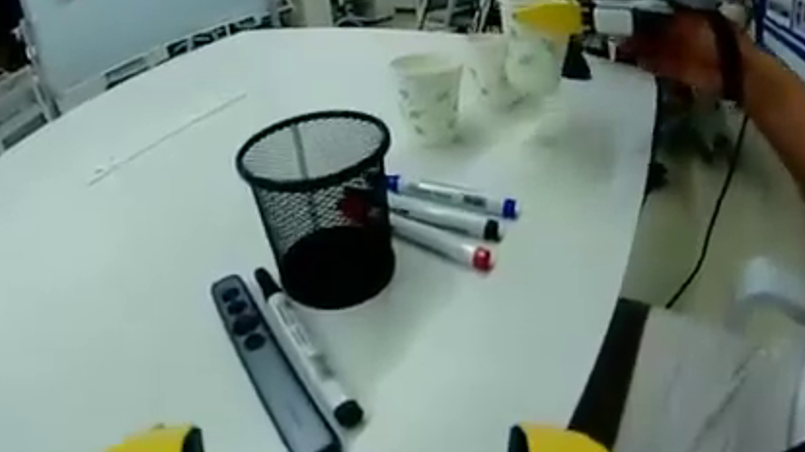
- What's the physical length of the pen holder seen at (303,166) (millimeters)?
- 126 mm
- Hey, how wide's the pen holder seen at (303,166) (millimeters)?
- 72 mm
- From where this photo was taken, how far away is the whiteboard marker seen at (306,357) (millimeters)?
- 216 mm
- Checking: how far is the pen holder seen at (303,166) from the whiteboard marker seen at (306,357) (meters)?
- 0.125 m
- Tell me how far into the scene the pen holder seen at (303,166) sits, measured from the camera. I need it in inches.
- 10.7 in
